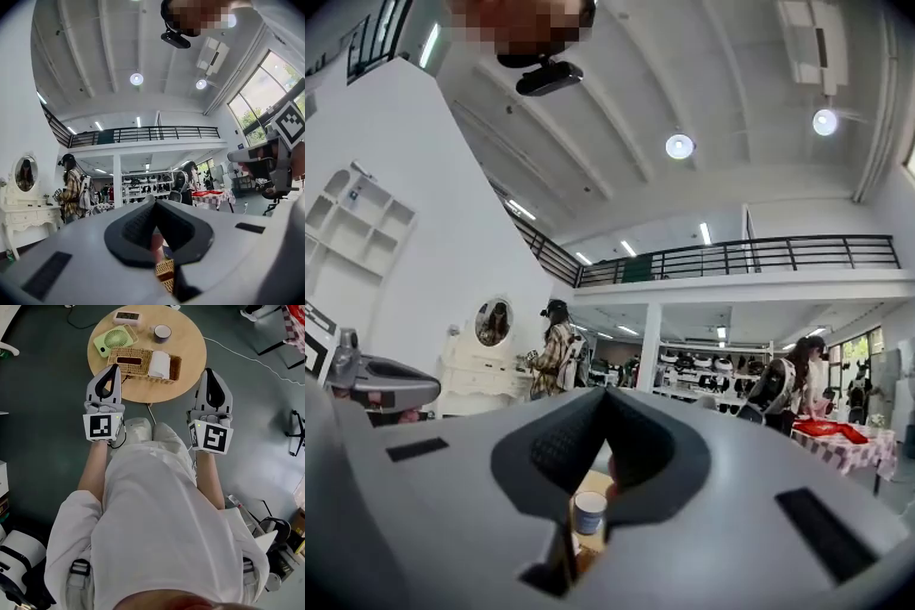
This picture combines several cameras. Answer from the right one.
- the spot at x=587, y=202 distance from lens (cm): 610.3
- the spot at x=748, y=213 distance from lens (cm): 321.3
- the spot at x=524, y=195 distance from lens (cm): 610.7
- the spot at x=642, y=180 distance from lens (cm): 488.7
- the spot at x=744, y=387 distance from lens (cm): 264.8
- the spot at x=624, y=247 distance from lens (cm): 694.5
